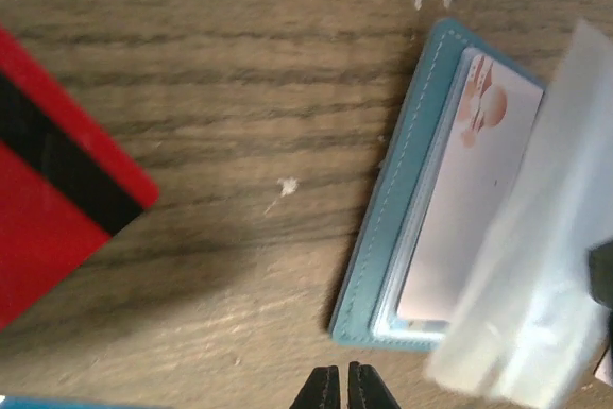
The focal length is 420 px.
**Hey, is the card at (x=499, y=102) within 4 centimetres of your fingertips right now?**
Nope

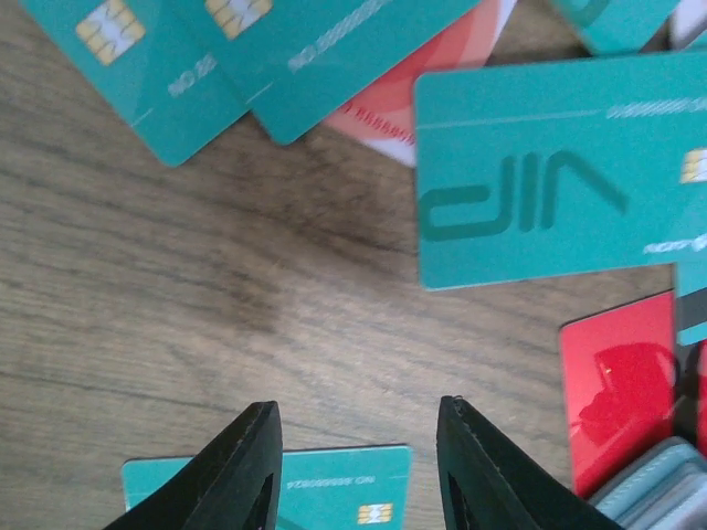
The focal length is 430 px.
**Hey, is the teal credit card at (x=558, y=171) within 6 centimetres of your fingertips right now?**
Nope

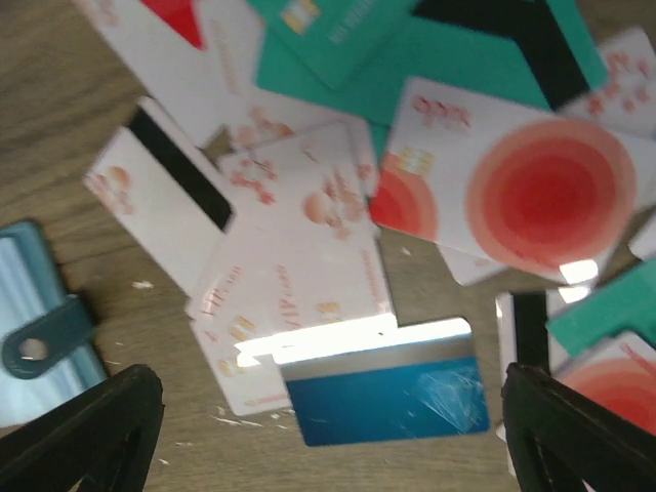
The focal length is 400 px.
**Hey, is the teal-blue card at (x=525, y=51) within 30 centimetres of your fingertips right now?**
Yep

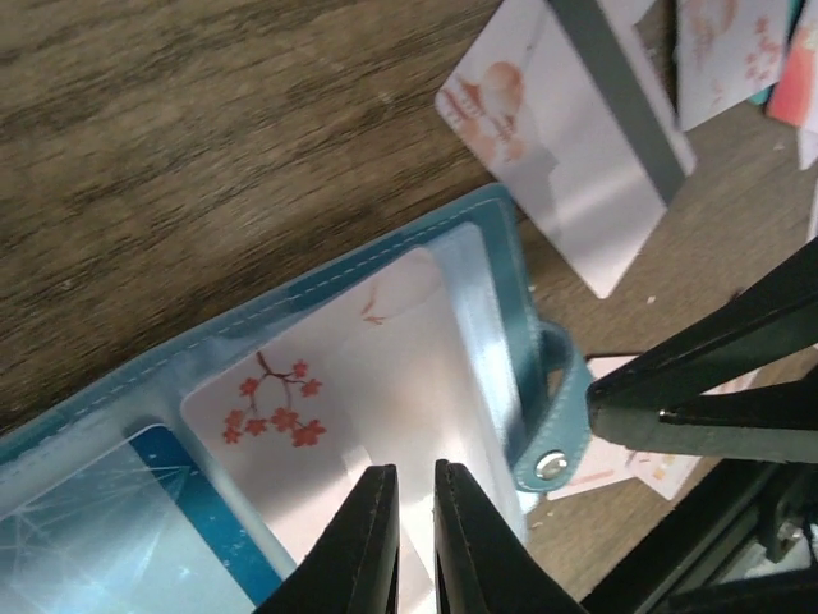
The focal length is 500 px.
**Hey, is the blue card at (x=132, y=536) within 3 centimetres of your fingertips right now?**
Nope

